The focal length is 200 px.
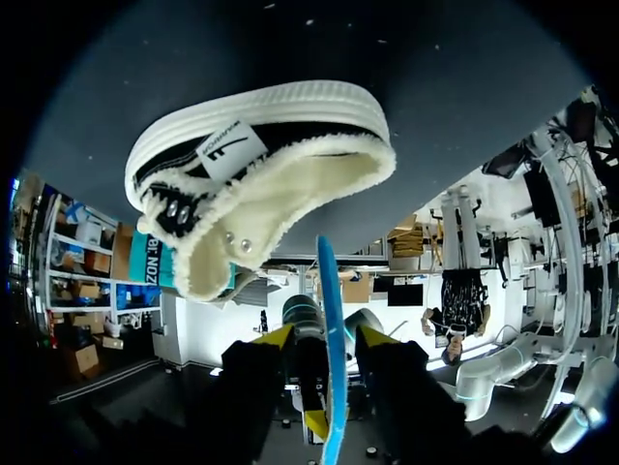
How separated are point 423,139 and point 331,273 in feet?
0.460

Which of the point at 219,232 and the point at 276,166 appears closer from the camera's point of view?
the point at 276,166

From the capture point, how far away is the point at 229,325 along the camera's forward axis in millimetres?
3166

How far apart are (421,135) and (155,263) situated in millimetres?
562

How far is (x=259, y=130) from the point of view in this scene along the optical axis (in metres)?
0.096

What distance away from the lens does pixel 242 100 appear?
0.318 ft

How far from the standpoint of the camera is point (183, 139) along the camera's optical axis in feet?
0.325

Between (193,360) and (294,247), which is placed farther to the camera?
(193,360)

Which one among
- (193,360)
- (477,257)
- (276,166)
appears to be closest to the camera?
(276,166)

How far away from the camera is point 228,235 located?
16.7cm

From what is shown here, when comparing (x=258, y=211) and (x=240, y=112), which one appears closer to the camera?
(x=240, y=112)

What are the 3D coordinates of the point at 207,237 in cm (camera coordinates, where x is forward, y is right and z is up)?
(14.1, -9.0, 0.8)

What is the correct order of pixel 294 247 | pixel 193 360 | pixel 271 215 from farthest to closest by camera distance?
pixel 193 360 > pixel 294 247 > pixel 271 215

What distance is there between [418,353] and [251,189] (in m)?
0.110

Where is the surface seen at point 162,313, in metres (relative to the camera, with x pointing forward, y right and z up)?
(2.884, -3.101, -1.266)

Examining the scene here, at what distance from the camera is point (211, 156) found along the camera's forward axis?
0.094m

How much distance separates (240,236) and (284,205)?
4.8cm

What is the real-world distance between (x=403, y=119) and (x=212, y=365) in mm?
4395

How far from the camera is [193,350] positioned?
10.084ft

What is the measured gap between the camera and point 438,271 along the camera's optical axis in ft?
8.292

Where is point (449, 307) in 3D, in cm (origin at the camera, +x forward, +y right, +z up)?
(150.3, 112.8, -53.0)

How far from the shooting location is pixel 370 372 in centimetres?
7.0

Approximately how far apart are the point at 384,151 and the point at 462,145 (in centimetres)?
10.7
